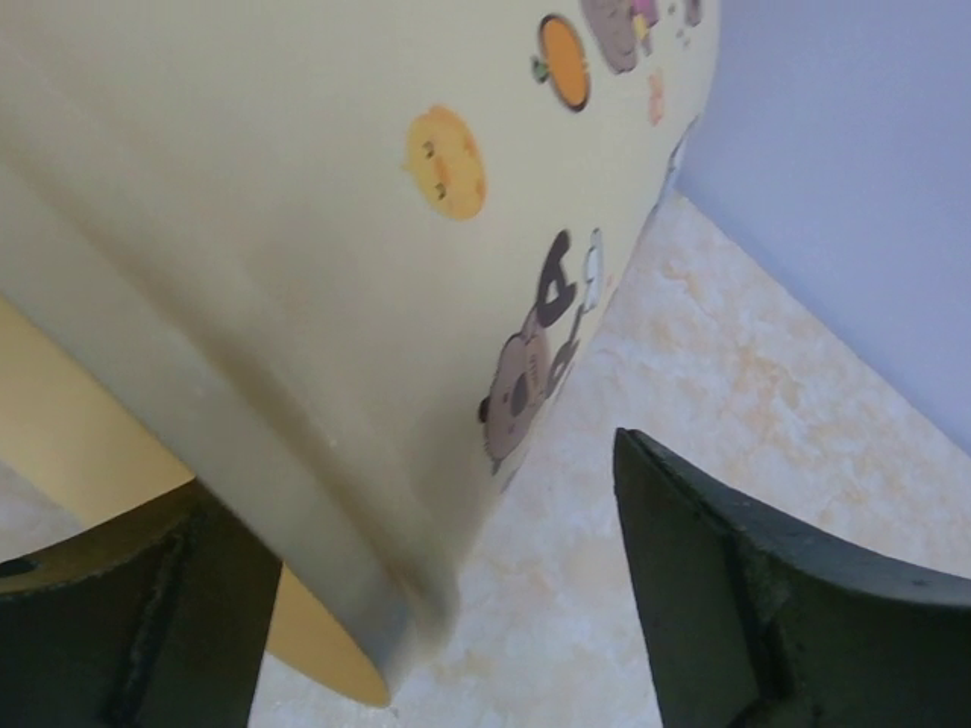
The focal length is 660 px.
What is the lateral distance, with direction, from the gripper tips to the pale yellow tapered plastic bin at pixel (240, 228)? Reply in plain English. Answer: Roughly 0.026 m left for the pale yellow tapered plastic bin.
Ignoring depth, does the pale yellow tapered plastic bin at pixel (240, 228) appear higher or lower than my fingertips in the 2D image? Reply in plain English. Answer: In the 2D image, the pale yellow tapered plastic bin at pixel (240, 228) appears higher than the fingertips.
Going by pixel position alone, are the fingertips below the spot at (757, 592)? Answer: No.
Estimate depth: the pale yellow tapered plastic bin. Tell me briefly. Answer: Looks like 0.081 m.
